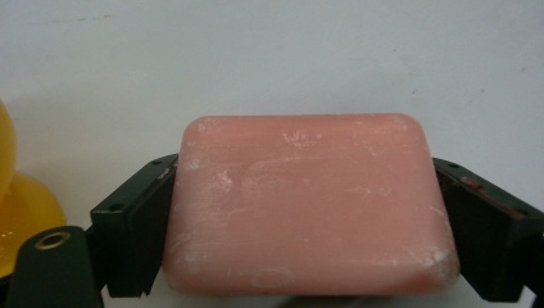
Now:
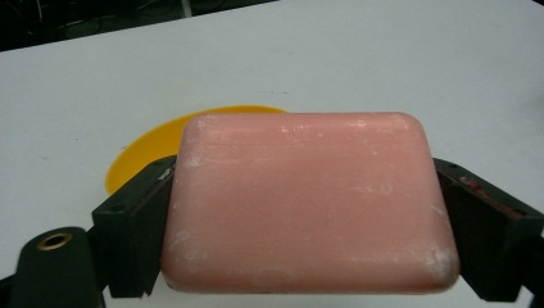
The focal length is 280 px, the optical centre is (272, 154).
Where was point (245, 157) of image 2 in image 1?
moved
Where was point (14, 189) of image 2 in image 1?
out of view
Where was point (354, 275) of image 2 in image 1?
moved
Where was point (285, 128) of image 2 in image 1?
moved
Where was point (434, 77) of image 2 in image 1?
out of view
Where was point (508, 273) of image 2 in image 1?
on the gripper
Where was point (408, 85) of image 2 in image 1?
out of view
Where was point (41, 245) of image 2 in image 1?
on the gripper
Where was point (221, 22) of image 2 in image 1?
out of view
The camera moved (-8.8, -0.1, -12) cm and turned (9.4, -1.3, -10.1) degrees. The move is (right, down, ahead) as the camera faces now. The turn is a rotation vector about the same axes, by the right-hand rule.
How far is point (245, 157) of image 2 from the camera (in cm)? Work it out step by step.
In image 1: it moved, so can't triangulate
Estimated depth ≈ 7.8 cm
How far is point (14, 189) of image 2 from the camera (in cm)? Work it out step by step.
In image 1: out of view, so can't triangulate
Estimated depth ≈ 21.3 cm
